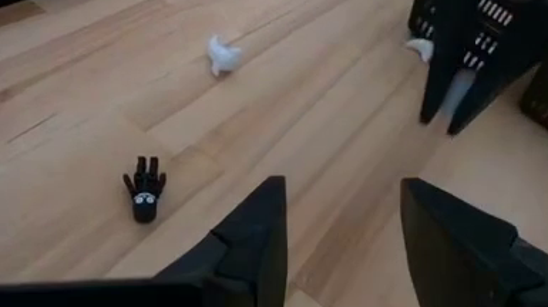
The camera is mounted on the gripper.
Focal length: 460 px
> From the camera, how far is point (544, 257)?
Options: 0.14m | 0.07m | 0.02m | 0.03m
0.07m
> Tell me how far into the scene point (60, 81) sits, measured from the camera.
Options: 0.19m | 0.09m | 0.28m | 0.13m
0.28m
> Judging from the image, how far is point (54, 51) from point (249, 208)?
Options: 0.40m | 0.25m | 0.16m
0.25m
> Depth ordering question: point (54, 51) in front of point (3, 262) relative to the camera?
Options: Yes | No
No
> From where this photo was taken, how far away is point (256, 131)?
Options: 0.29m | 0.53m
0.29m
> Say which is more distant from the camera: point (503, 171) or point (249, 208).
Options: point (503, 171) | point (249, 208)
point (503, 171)
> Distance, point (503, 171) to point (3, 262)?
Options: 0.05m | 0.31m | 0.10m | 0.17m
0.31m
